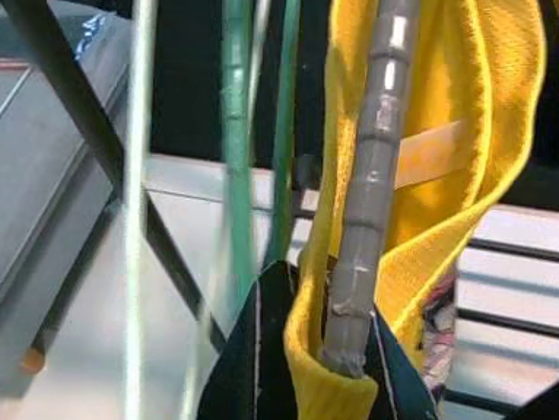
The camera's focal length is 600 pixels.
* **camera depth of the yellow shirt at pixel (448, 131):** 127 mm
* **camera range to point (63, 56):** 275 mm
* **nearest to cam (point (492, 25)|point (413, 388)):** point (413, 388)
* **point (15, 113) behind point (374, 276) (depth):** 710 mm
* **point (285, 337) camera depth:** 72 mm
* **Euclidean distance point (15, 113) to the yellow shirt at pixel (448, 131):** 765 mm
